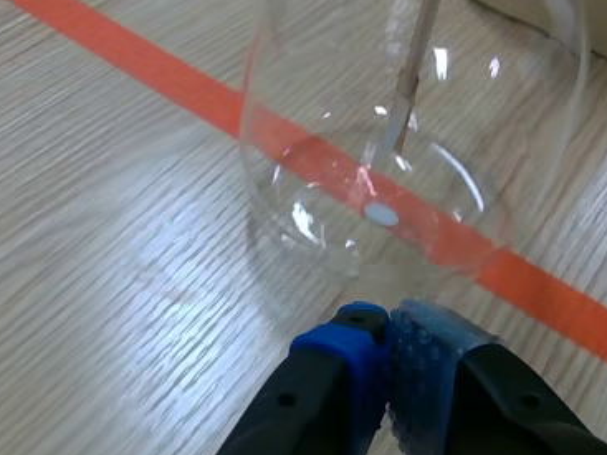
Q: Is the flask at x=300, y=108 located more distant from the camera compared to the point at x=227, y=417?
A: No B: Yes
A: B
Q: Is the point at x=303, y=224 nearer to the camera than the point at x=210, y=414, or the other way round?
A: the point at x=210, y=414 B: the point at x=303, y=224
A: A
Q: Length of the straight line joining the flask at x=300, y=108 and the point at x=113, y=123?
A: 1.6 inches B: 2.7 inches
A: B
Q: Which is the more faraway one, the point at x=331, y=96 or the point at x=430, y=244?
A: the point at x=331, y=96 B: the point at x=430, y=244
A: A
